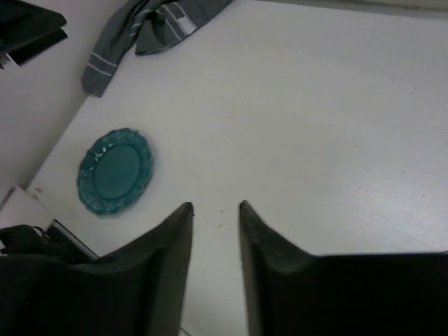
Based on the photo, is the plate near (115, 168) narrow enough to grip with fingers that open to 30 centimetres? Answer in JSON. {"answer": true}
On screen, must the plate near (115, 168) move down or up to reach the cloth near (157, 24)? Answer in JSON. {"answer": "up"}
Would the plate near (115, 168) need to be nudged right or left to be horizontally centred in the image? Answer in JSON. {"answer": "right"}
